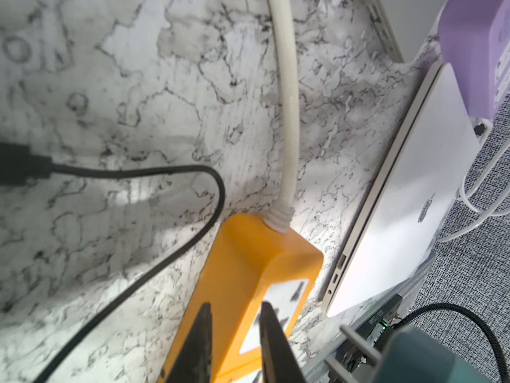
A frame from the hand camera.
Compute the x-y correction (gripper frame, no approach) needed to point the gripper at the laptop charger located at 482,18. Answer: Move the gripper 0.164 metres to the right and 0.093 metres up.
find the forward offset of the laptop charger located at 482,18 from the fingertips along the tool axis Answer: 0.128 metres forward.
